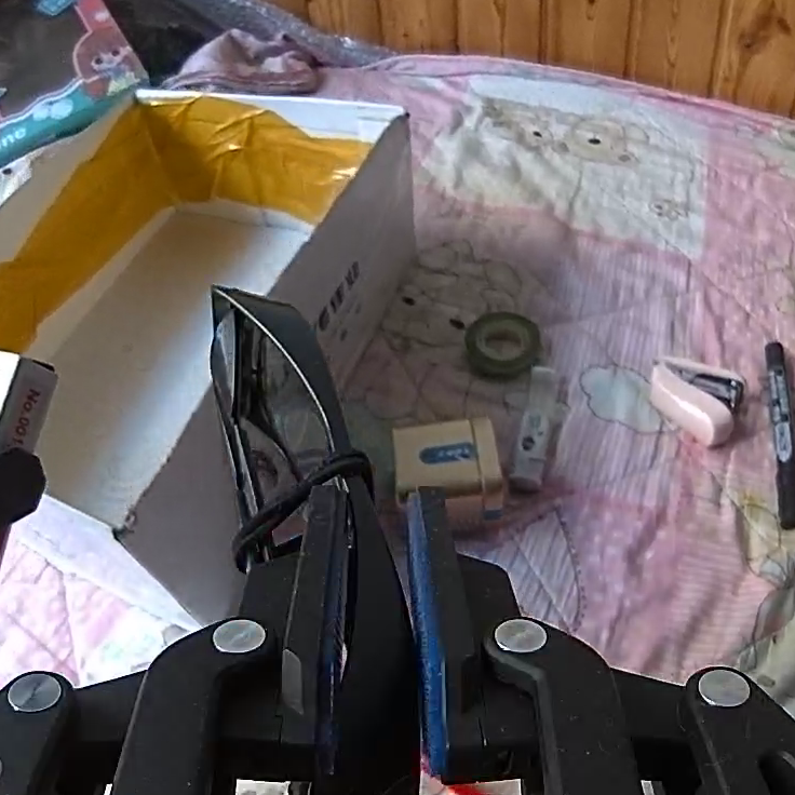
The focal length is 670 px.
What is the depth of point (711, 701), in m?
0.063
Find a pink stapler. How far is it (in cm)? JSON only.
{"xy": [697, 399], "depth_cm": 34.7}
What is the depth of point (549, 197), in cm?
52.2
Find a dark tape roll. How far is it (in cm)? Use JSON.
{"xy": [508, 339], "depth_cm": 42.1}
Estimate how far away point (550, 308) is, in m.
0.437
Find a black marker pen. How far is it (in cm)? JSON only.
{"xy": [785, 431], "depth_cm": 33.5}
